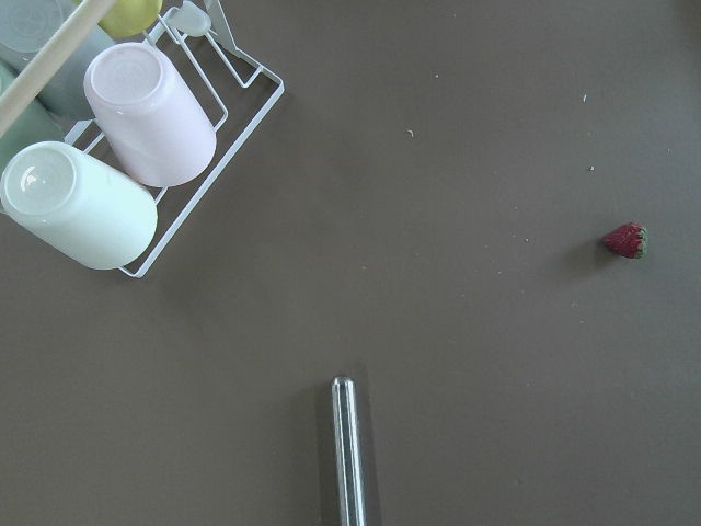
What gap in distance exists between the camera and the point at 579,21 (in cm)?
50.8

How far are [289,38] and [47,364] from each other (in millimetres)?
375

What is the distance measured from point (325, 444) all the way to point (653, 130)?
433mm

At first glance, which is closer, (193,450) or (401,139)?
(193,450)

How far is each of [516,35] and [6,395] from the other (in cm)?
58.2

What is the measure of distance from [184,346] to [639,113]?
1.600 feet

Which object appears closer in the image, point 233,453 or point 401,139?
point 233,453

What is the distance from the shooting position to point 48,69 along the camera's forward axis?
31.0cm

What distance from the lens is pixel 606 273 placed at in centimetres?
47.9

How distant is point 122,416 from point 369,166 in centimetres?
31.8

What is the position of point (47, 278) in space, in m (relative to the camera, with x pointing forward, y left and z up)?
(0.460, 0.274, -0.012)

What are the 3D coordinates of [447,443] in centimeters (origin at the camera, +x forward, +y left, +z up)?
(45.6, -8.6, -15.9)

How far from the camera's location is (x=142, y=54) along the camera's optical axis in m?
0.32

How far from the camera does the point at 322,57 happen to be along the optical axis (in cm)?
49.4

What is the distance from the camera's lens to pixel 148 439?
446mm

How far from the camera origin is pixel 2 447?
44.1 cm

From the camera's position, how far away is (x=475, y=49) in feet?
1.64

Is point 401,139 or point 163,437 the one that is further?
point 401,139

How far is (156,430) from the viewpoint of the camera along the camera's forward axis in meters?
0.45

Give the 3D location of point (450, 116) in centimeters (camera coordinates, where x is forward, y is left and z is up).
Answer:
(49.2, -9.6, 14.4)

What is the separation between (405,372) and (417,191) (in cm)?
16.9
